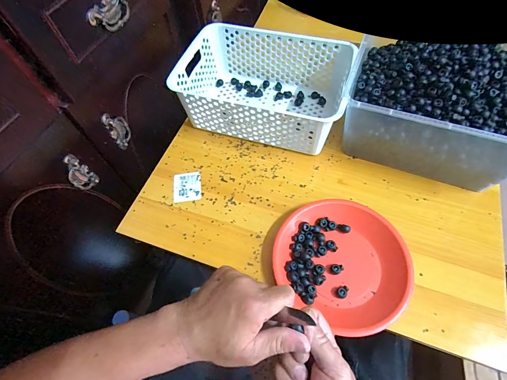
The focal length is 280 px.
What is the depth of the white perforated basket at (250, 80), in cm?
56.1
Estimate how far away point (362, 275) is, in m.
0.411
